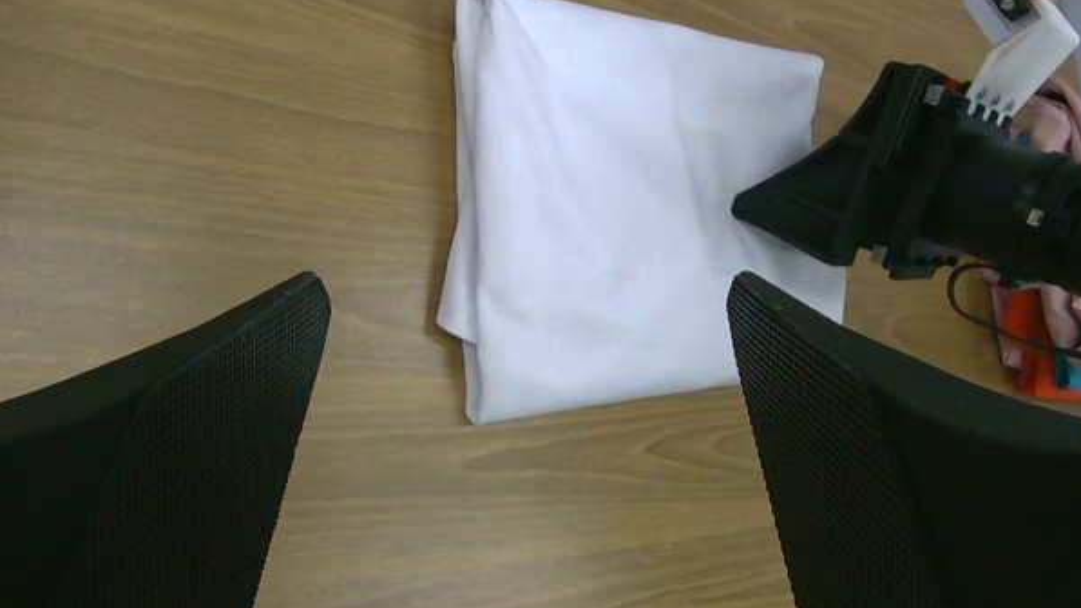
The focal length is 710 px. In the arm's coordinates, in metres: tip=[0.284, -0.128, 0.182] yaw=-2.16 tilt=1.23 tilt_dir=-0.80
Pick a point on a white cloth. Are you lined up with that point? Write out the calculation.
White cloth: pixel (614, 131)
Where the gripper would land if it went straight down: (325, 353)
Gap right in the image ≈ 0.134 m
Gap up in the image ≈ 0.121 m
Image right, in the arm's axes = (cos(yaw), sin(yaw)) = (cos(-2.16), sin(-2.16)) = (-0.556, -0.831)
Image up, in the arm's axes = (-sin(yaw), cos(yaw)) = (0.831, -0.556)
Move = gap right × image right + gap up × image up = 0.134 × (-0.556, -0.831) + 0.121 × (0.831, -0.556) = (0.026, -0.179) m
Goal = tip + move = (0.284, -0.128) + (0.026, -0.179) = (0.310, -0.307) m
Length of the move = √(0.026² + (-0.179)²) = 0.181 m
Lined up (within 0.02 m)? 0.181 ≥ 0.02, so no
